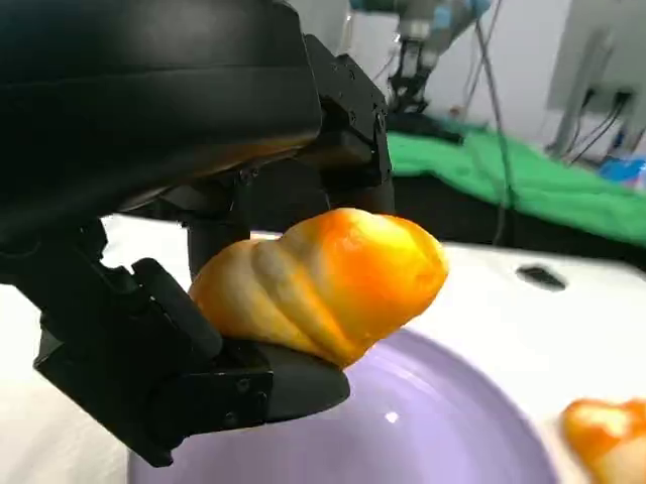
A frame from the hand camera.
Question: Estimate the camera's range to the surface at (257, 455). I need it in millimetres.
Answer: The depth is 195 millimetres.

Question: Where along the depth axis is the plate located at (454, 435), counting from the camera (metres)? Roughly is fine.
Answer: Looks like 0.22 metres.

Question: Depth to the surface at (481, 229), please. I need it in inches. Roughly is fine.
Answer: Estimated at 22 inches.

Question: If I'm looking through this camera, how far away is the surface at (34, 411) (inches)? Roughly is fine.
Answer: Estimated at 8 inches.

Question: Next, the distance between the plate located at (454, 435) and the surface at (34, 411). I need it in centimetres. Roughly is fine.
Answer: Approximately 22 centimetres.

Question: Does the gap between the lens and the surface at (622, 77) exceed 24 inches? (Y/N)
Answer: Y.

